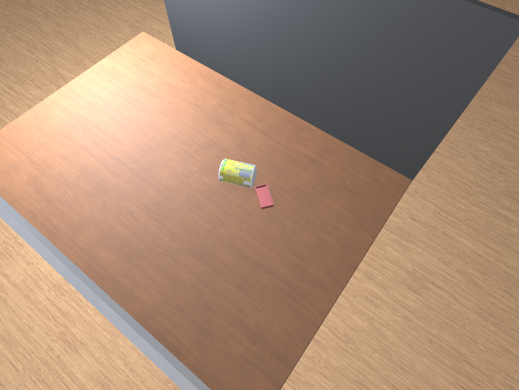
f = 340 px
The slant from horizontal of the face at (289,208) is 0 deg.
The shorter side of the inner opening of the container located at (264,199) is 3.5 centimeters.
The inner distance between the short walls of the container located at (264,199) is 7.4 centimeters.
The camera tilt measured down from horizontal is 61 deg.
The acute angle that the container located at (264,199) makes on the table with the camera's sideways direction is 75 deg.
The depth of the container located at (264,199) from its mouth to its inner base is 1.1 centimeters.
